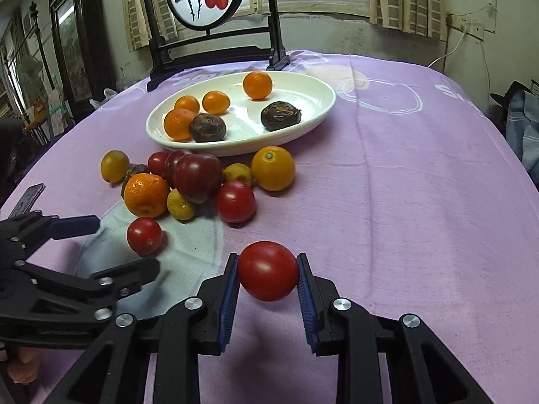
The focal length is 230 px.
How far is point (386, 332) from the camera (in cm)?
6.4
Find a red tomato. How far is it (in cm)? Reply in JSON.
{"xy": [267, 275], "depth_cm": 10.1}
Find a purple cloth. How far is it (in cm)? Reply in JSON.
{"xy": [400, 208], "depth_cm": 17.3}
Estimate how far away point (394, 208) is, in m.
0.174
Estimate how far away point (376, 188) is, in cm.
19.2
